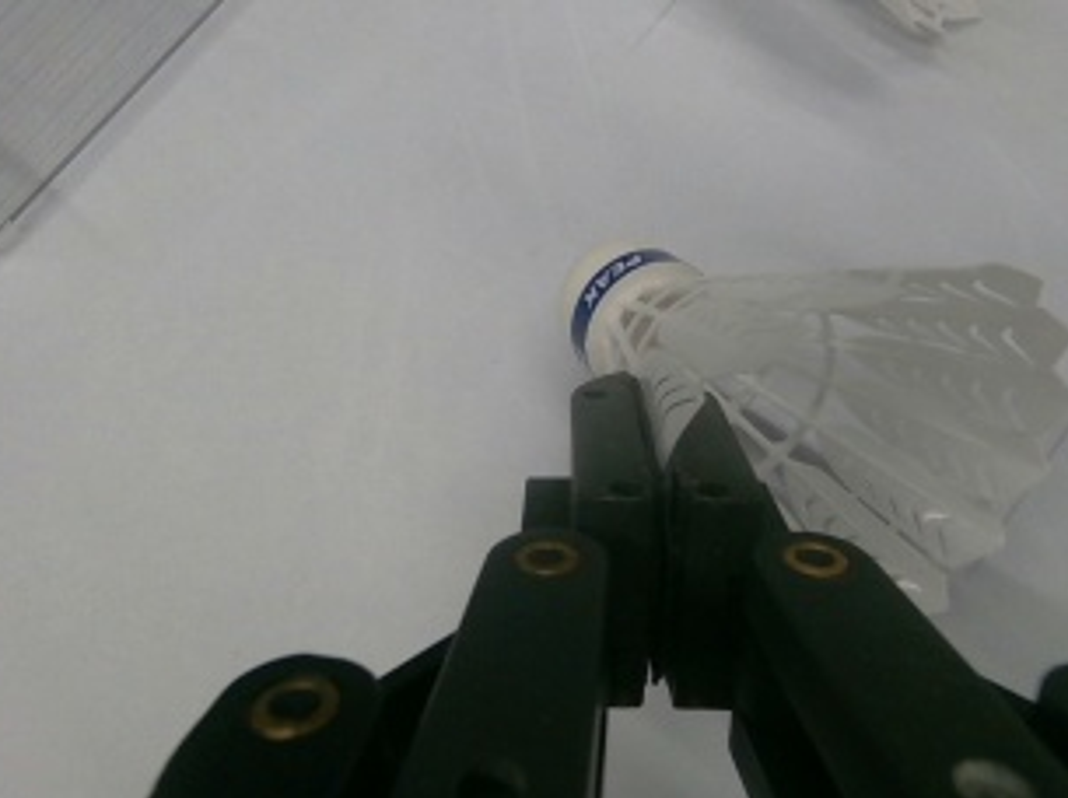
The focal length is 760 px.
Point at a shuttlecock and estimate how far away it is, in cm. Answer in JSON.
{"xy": [817, 376], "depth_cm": 11.3}
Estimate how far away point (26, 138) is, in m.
0.219
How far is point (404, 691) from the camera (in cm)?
6.4
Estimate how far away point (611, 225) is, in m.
0.164
